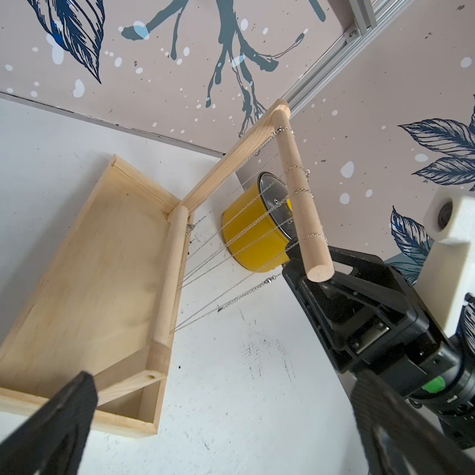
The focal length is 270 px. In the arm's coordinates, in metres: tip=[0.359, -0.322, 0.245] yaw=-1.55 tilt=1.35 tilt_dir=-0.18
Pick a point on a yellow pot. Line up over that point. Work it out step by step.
Yellow pot: at (258, 249)
Where the gripper would land: (31, 463)
Offset right in the picture ≈ 0.228 m
Offset up in the picture ≈ 0.307 m
Picture right, in the arm's axes = (cos(yaw), sin(yaw)) = (cos(-1.55), sin(-1.55)) = (0.021, -1.000)
Picture up, in the arm's axes = (-sin(yaw), cos(yaw)) = (1.000, 0.021)
Move = offset right * picture right + offset up * picture up = 0.228 * (0.021, -1.000) + 0.307 * (1.000, 0.021) = (0.312, -0.222) m
Goal = tip + move = (0.359, -0.322) + (0.312, -0.222) = (0.671, -0.544) m
Distance to move = sqrt(0.312^2 + (-0.222)^2) = 0.383 m
Already lined up (within 0.02 m)? 0.383 >= 0.02, so no
